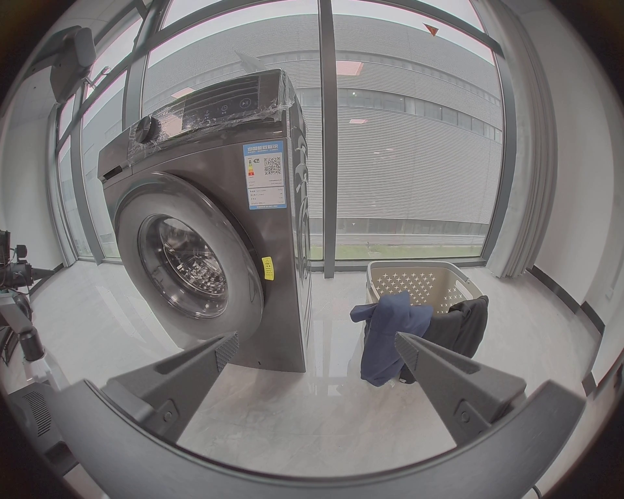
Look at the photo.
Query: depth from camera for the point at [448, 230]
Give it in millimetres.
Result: 1104mm.
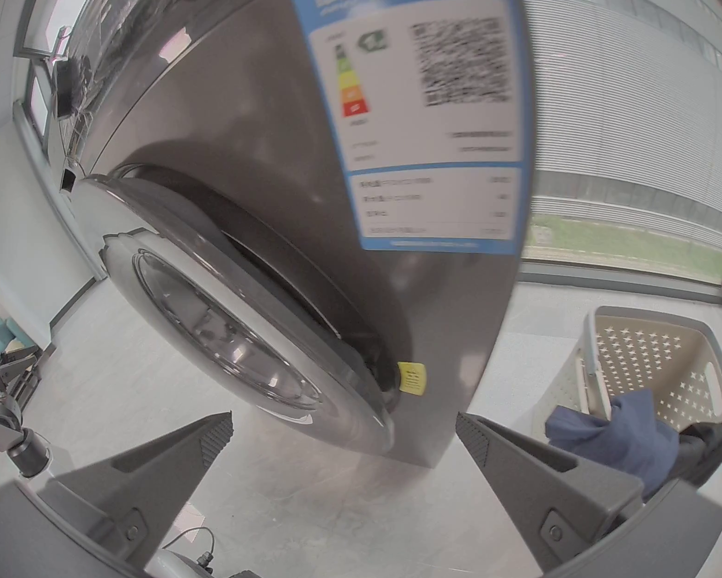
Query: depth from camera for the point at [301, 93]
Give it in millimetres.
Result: 71mm.
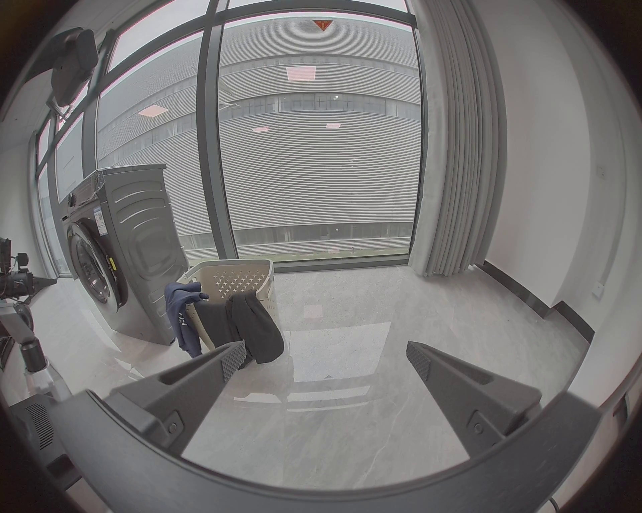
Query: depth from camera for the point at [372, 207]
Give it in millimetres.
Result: 1234mm.
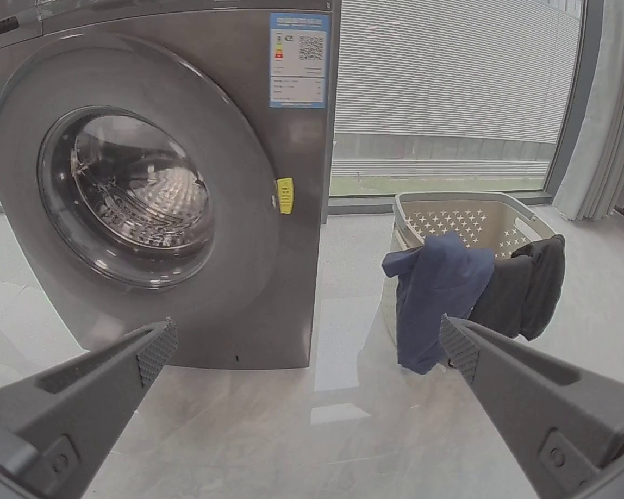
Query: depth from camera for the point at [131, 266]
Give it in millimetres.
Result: 456mm.
